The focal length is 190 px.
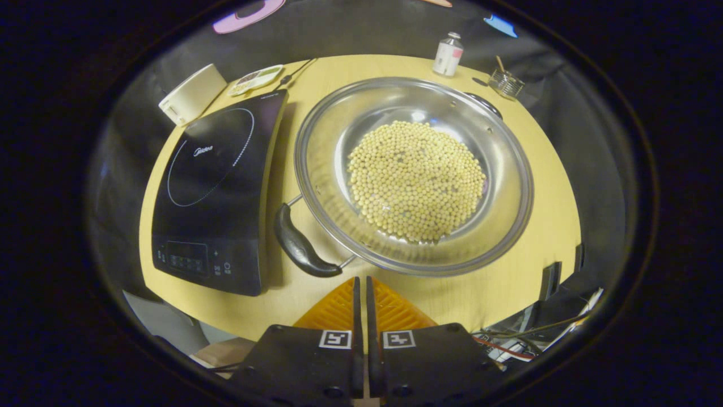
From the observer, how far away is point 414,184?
212mm

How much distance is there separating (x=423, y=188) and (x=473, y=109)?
0.157 metres

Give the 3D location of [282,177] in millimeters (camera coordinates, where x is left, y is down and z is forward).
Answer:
(112, -42, 239)

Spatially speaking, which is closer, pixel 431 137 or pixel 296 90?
pixel 431 137

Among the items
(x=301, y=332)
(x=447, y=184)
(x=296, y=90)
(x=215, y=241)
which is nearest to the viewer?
(x=301, y=332)

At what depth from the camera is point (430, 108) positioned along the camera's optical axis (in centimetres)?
22.2

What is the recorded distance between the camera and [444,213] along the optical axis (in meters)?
0.199

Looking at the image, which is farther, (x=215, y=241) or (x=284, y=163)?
(x=284, y=163)

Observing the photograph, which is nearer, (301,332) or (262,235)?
(301,332)

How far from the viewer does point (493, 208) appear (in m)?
0.186

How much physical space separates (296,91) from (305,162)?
0.962 ft

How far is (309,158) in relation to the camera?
0.173 m

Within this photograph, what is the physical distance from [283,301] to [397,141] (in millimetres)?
279

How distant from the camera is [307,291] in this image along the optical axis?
0.623 ft

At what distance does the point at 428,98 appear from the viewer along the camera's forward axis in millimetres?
212

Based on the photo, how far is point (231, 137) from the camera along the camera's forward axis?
0.669ft

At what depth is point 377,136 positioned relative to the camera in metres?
0.229

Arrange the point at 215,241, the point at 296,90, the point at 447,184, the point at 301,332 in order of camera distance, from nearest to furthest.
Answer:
1. the point at 301,332
2. the point at 215,241
3. the point at 447,184
4. the point at 296,90

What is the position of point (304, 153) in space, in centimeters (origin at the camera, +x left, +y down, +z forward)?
(5.6, -5.6, 16.7)

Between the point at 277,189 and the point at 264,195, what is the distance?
52 millimetres

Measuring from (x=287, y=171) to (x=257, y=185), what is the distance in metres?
0.070

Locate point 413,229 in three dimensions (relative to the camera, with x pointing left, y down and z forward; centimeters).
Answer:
(-5.7, 3.3, 19.4)

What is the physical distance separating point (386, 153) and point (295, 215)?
14.8 cm
